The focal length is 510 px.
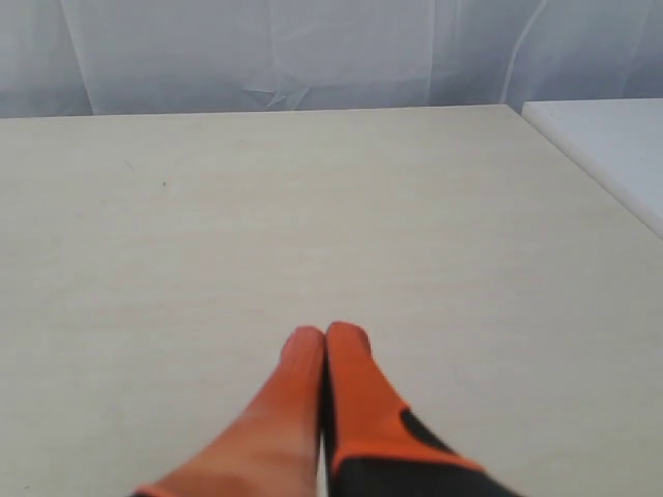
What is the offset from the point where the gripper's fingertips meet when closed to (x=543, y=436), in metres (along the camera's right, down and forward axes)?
(0.122, 0.088, 0.174)

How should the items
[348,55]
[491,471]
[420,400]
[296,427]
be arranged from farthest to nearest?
[348,55]
[420,400]
[491,471]
[296,427]

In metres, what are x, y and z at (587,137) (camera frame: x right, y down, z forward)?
(0.299, -0.104, 0.598)

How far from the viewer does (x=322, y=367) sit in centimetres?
9.5

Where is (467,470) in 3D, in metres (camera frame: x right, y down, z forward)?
(0.018, 0.031, 0.066)

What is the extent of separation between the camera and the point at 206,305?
0.372 m

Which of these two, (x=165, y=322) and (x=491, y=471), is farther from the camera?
(x=165, y=322)

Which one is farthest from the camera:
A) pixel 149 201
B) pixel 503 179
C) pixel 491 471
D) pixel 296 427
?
pixel 503 179

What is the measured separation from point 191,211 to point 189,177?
0.208 feet

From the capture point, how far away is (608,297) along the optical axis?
0.389 metres

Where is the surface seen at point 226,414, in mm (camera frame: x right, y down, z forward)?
(-61, 110, 300)

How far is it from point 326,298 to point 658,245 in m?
0.295

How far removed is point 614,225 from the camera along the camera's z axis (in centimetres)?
46.9

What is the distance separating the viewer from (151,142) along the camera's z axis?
1.909 ft

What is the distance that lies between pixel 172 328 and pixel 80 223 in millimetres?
164

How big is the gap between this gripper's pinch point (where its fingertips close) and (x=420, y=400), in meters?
0.212

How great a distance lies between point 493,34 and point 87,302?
0.604 metres

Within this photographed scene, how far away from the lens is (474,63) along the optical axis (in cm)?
72.0

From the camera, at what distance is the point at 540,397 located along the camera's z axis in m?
0.316

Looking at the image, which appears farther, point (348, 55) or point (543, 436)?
point (348, 55)

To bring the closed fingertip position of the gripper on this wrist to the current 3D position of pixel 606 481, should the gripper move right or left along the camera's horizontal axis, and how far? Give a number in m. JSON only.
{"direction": "right", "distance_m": 0.148}

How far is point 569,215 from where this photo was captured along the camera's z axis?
479 mm

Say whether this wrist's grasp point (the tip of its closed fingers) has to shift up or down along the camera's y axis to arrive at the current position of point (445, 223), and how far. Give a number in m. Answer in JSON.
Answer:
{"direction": "up", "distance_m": 0.035}

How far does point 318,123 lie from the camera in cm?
63.6

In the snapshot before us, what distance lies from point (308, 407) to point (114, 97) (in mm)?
702

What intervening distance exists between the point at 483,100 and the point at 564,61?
0.397ft

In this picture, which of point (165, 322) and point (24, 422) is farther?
point (165, 322)
